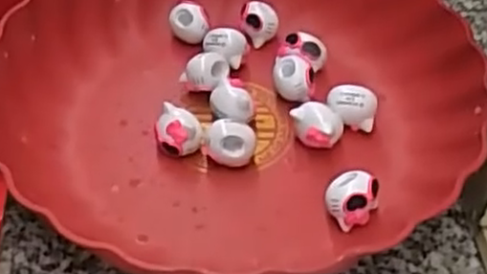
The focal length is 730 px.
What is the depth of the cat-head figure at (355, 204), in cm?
34.3
